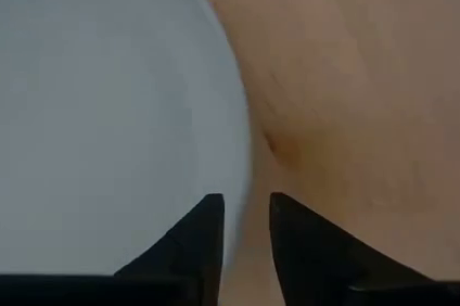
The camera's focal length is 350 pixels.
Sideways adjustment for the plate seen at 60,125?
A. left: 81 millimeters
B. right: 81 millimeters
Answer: A.
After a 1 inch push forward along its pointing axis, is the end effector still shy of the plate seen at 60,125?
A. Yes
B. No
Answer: A.
